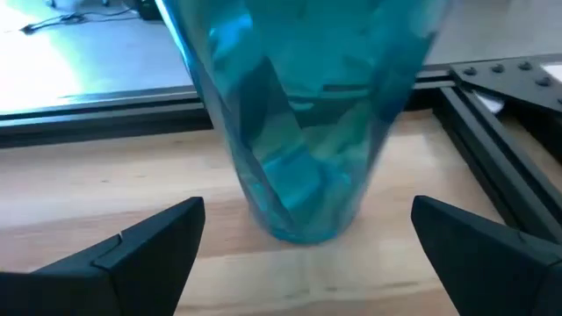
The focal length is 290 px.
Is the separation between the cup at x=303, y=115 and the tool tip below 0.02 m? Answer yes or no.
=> No.
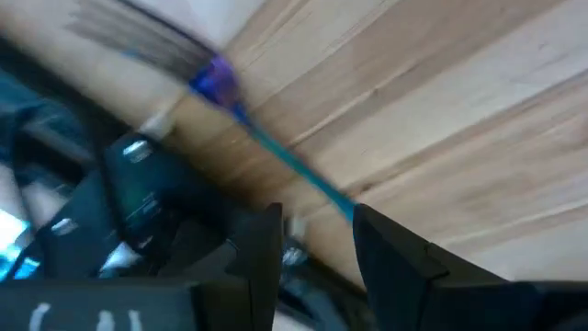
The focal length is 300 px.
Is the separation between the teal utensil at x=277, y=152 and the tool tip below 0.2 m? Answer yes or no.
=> Yes.
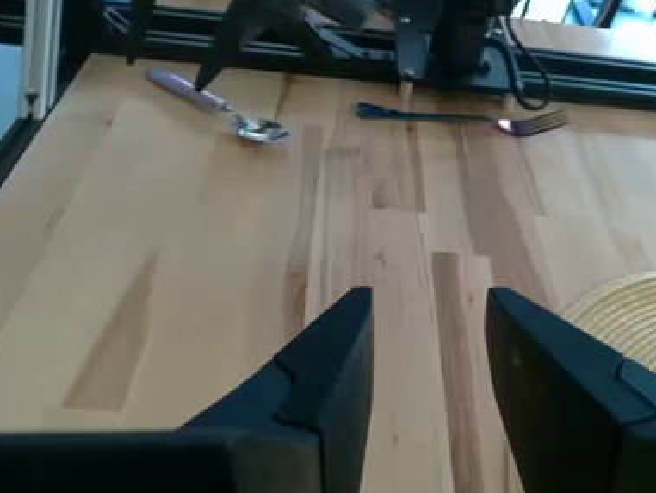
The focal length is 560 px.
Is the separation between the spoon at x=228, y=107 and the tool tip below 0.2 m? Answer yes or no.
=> No.
